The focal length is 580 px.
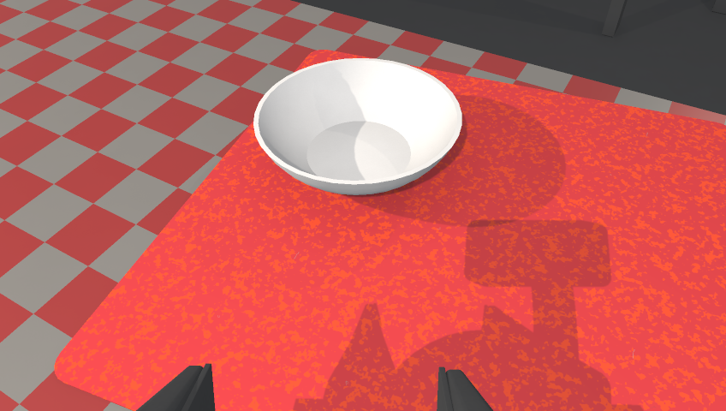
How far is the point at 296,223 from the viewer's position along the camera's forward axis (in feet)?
1.14

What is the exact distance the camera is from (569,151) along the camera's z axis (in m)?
0.39

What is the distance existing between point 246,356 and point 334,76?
0.21 meters

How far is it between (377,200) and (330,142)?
61mm

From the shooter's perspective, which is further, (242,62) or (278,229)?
(242,62)

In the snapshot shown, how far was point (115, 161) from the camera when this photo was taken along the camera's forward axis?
0.39 meters

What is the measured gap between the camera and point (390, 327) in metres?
0.29

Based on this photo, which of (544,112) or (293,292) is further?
(544,112)

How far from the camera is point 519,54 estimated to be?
5.424ft

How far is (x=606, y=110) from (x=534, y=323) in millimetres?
200

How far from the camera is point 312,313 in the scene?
0.30 metres

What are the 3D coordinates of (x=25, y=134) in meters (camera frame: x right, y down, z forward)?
(-0.239, -0.051, 0.414)

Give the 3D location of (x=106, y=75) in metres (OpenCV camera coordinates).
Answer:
(-0.204, -0.103, 0.465)

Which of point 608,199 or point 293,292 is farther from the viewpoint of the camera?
point 608,199

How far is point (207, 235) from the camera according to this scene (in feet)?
1.12

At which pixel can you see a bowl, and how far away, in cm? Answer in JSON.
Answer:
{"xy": [358, 124], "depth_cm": 40.6}

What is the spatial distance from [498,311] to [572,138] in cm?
15.8

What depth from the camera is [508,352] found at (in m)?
0.28
